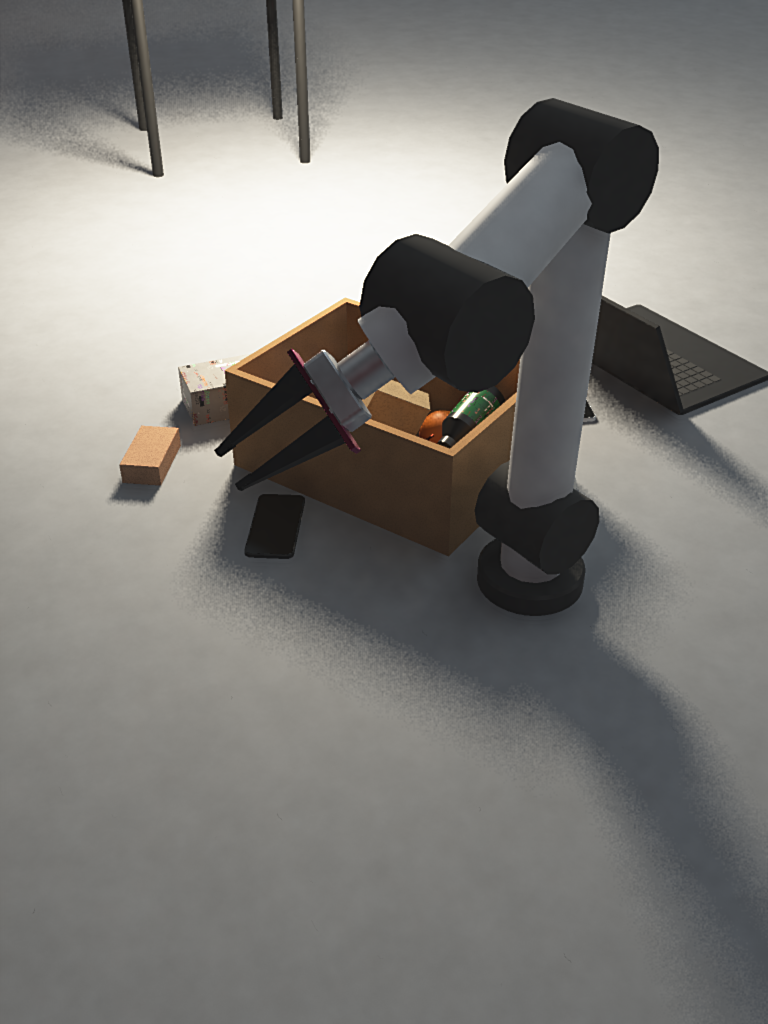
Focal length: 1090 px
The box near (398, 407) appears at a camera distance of 5.4 feet.
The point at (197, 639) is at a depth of 4.6 feet.
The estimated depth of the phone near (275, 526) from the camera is 5.2 feet.
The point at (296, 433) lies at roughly 5.2 feet from the camera.
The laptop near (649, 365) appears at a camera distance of 5.9 feet.
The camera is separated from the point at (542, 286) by 3.9 feet.
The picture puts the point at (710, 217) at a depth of 8.3 feet.
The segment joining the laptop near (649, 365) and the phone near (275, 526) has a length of 2.2 feet.
